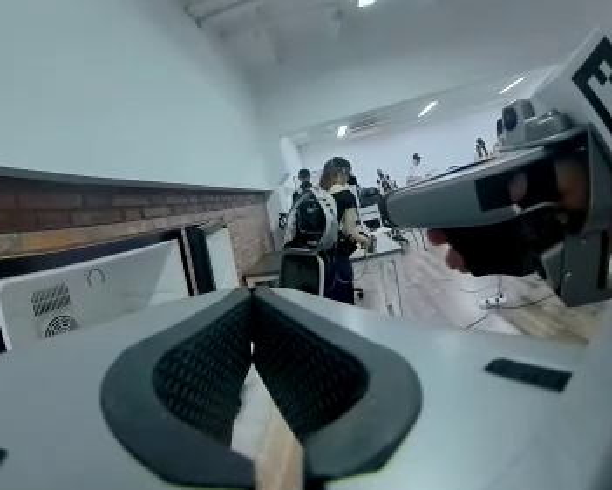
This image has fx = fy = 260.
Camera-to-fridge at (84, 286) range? 0.47 m
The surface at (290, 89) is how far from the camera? 2.92 m
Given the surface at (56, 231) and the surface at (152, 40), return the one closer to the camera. The surface at (56, 231)
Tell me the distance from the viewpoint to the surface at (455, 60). 2.74 m
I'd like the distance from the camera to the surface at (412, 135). 4.49 m
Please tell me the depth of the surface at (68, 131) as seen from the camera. 0.48 m
